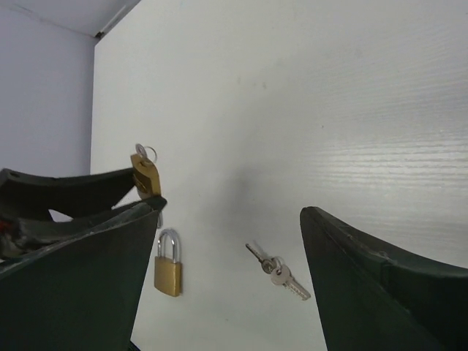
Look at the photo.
Turn this picture upside down. Is the brass padlock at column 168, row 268 then on the left or right of the silver key at column 281, row 277?
Answer:
Right
Working right-to-left across the frame, which of the brass padlock and the silver key at column 281, row 277 gets handled last, the silver key at column 281, row 277 or the brass padlock?
Answer:
The brass padlock
Would an on-camera flash light the silver key at column 281, row 277 less strongly than the brass padlock?
Answer:
No
Suppose you skip the silver key at column 281, row 277 except when it is nearer the camera than the brass padlock. Do you skip the silver key at column 281, row 277?
Answer:
No
